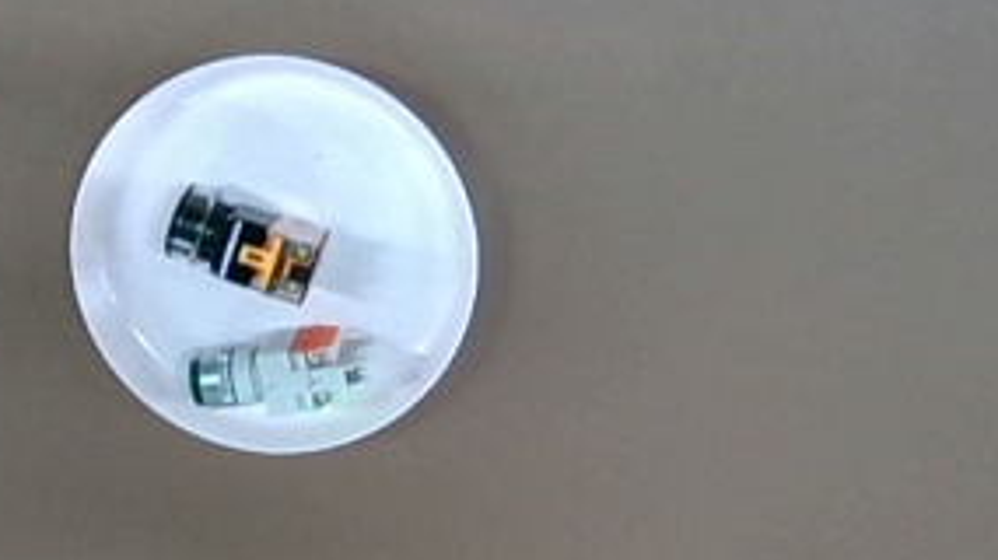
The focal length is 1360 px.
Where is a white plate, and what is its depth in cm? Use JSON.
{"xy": [316, 145], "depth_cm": 60.6}
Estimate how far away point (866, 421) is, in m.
0.63
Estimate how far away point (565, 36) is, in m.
0.60
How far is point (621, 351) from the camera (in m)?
0.63
